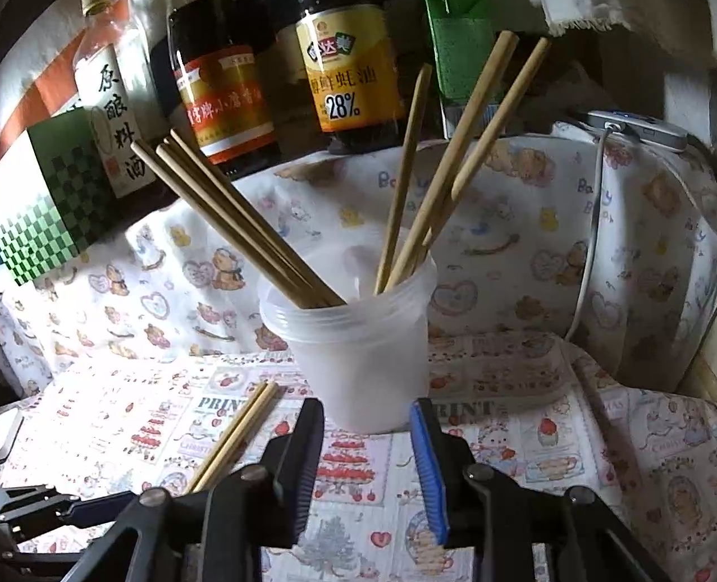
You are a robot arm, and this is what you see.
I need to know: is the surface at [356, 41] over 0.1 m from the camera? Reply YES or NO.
YES
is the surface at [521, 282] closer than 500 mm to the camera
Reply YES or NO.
YES
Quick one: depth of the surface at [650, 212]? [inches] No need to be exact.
The range from the camera to the surface at [650, 212] is 7 in.
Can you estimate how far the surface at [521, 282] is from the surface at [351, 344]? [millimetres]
The distance separating the surface at [351, 344] and the surface at [521, 282] is roughly 146 mm.
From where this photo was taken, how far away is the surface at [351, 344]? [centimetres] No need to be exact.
The distance from the camera to the surface at [351, 344] is 16 cm.
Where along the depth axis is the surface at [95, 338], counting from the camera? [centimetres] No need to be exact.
The surface at [95, 338] has a depth from the camera of 32 cm.
